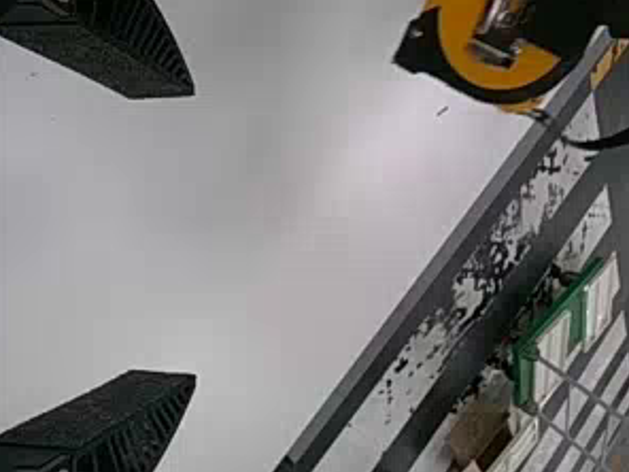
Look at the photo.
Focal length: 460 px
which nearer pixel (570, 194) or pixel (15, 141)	Pixel (15, 141).
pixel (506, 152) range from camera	56.4 cm.
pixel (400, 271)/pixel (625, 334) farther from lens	Pixel (625, 334).
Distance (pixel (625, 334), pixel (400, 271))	459.4 cm.
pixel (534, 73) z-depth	19.3 cm.
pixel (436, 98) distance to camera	45.9 cm.
